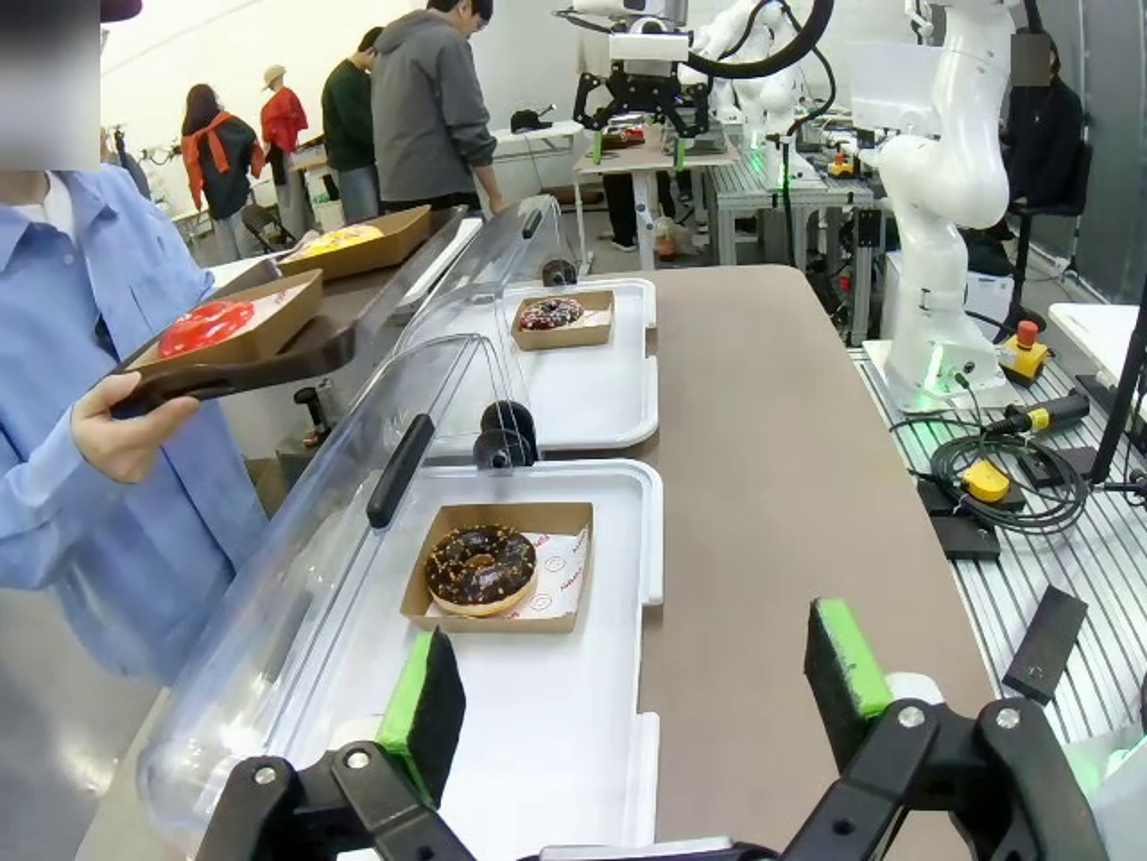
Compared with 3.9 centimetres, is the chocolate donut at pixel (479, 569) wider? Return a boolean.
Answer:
true
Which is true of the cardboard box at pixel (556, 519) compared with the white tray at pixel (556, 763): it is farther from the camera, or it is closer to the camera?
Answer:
farther
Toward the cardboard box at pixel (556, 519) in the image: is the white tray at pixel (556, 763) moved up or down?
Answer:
up
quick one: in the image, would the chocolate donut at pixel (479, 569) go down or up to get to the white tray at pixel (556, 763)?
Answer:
down
